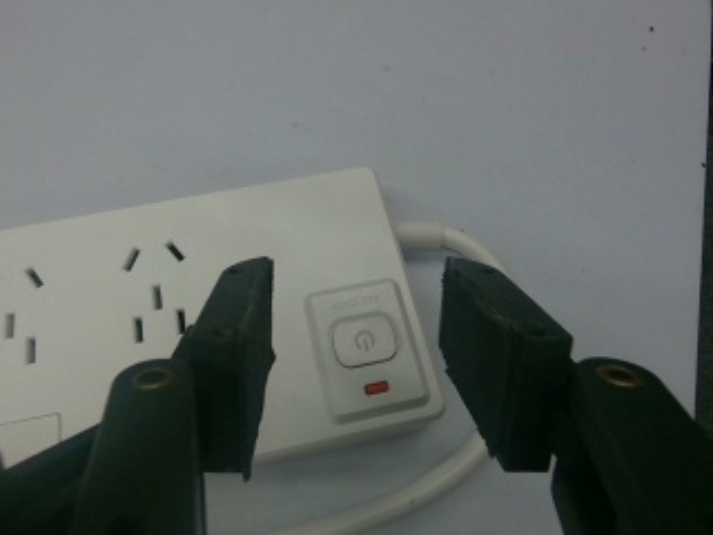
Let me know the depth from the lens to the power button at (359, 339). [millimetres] around 141 millimetres
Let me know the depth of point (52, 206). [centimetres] around 18.0 centimetres
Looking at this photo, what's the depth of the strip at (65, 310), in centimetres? around 14.0 centimetres
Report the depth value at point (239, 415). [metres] around 0.072 metres
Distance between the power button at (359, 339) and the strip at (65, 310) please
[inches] around 3.5 inches
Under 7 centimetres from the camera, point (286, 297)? no
